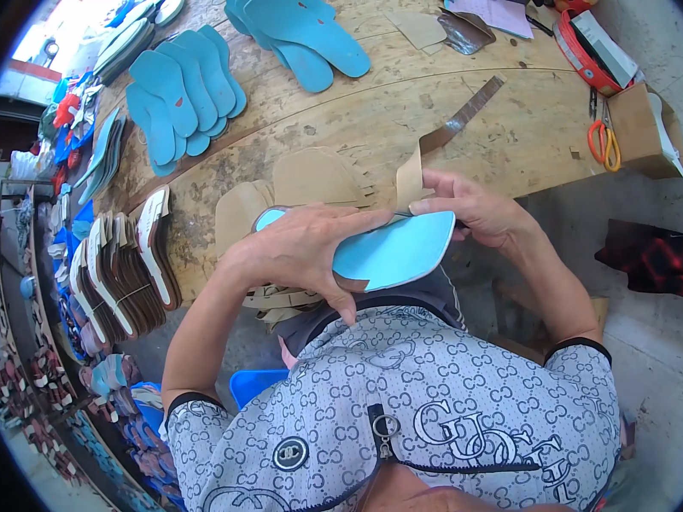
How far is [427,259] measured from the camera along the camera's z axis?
0.192 m

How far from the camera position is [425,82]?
34.5cm

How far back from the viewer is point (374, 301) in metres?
0.442

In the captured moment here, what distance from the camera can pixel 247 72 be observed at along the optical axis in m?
0.385

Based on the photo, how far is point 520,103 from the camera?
0.323 m

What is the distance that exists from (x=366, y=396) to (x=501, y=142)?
412 millimetres

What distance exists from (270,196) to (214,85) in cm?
24.7

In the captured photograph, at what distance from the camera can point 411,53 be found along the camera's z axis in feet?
1.125

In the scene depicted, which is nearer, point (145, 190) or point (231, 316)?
point (231, 316)

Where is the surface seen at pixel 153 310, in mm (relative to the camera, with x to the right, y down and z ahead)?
(-394, 111, 435)

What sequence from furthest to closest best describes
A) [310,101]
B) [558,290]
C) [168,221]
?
[168,221]
[310,101]
[558,290]

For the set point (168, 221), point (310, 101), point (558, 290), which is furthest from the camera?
point (168, 221)

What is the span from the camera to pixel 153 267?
0.414 meters

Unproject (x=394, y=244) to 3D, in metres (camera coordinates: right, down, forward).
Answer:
(0.048, -0.011, 0.237)

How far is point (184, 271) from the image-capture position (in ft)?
1.438

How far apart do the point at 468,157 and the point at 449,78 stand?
14.9 cm

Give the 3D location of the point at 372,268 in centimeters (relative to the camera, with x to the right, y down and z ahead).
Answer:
(2.8, 1.2, 23.6)

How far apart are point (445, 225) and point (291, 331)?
1.311ft

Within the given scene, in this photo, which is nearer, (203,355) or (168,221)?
(203,355)

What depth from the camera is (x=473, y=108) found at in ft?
1.115

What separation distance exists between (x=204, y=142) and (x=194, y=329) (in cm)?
33.6

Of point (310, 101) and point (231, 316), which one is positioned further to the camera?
point (310, 101)

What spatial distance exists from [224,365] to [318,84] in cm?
148.4
